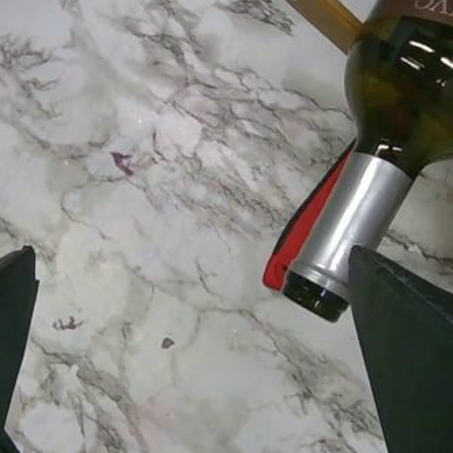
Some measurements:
Dragging the mouse pointer from the wine bottle seen at (x=441, y=65) to the black cap seen at (x=298, y=289) in this image, which way would it move, left or right?
Answer: Left
Seen by the camera, which item is not farther right, the wine bottle seen at (x=441, y=65) or the black cap seen at (x=298, y=289)?
Answer: The black cap
After a quarter turn clockwise of the image, which of the wine bottle seen at (x=441, y=65) or the black cap seen at (x=298, y=289) lies closer to the left edge?
Answer: The black cap
